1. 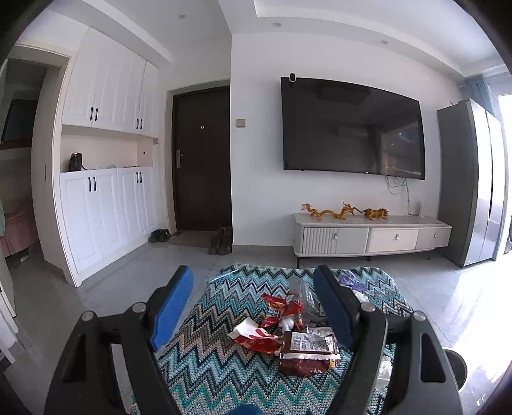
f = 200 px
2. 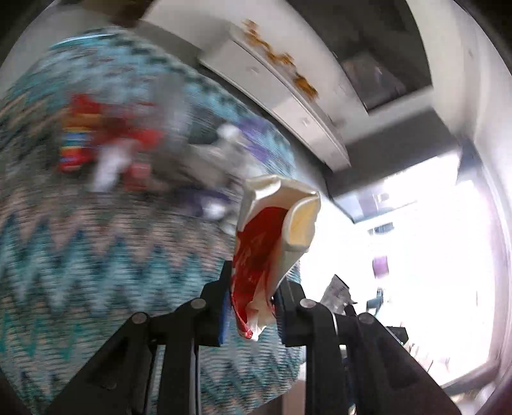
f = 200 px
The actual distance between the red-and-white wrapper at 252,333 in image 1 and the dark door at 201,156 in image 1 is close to 7.8 ft.
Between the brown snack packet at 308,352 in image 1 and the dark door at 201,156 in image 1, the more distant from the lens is the dark door.
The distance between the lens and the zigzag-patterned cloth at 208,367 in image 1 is 0.9 ft.
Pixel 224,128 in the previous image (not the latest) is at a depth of 7.5 ft.
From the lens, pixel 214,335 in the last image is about 0.2 ft away.
